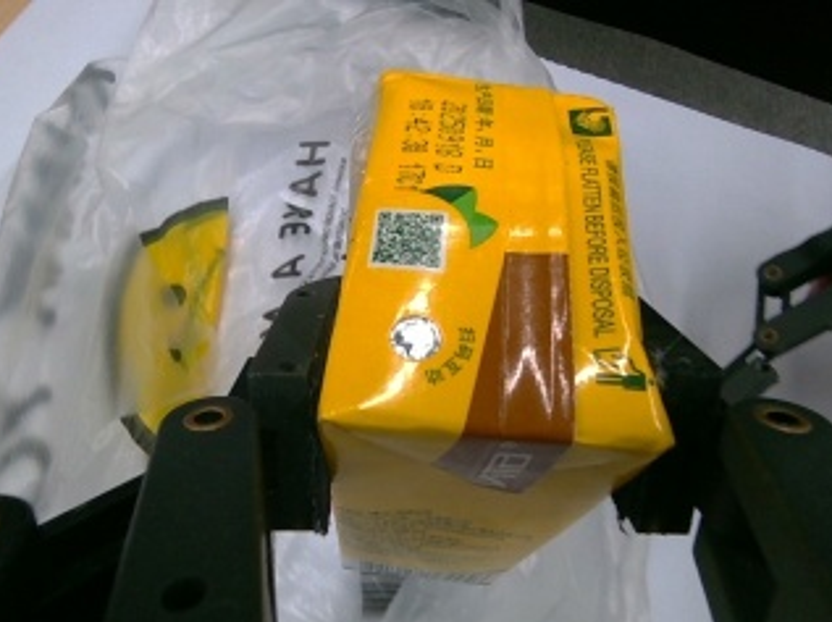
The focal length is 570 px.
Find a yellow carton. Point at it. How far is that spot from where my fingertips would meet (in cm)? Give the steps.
Where the fingertips would meet: at (449, 325), depth ≈ 11.2 cm
Yellow carton: at (494, 413), depth ≈ 7.0 cm
Ahead = object depth − fingertip depth = 7.0 − 11.2 = -4.2 cm
Right of the fingertips ≈ 0.2 cm
Down from the fingertips ≈ 1.0 cm
Straight-line distance = √(ahead² + right² + down²) = √((-4.2)² + 0.2² + 1.0²) = 4.3 cm
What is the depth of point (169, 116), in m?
0.255
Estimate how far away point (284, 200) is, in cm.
27.2
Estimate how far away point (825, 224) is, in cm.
32.6
